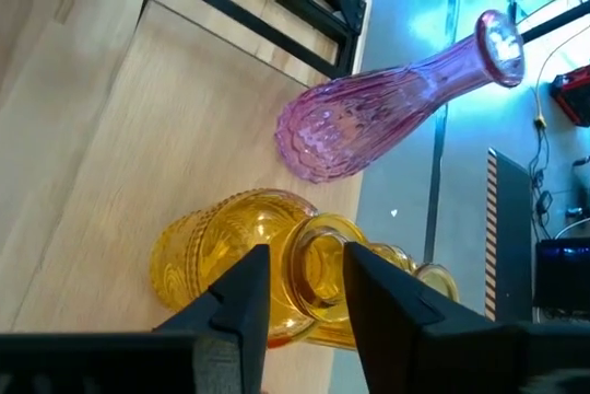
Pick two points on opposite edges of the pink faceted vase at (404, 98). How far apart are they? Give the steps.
Physical span ≈ 14.8 cm
Opposite edges: (280, 154), (521, 47)
Span in pixels = √((521 - 280)² + (154 - 47)²) = 264 px
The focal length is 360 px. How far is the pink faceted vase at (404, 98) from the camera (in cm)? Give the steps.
Depth = focal length · physical span / span in pixels = 360 · 14.8 / 264 = 20.2 cm
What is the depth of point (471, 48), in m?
0.15
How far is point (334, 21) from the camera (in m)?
0.50
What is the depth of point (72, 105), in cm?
32.8
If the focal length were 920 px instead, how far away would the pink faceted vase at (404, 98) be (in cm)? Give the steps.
Depth = focal length · physical span / span in pixels = 920 · 14.8 / 264 = 51.6 cm
